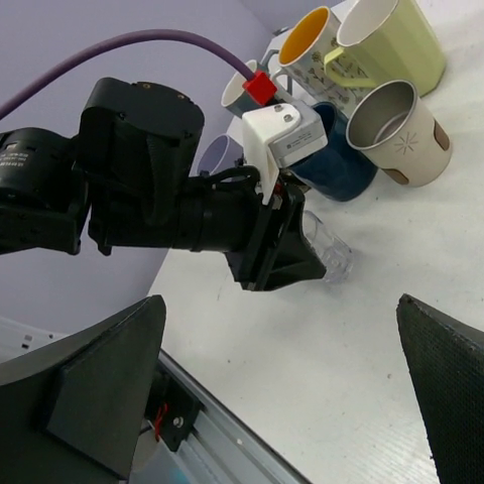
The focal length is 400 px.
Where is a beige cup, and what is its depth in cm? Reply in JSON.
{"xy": [387, 140], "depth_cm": 35.0}
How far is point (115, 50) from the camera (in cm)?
75.6
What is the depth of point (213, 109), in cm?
89.1
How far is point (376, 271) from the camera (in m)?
0.403
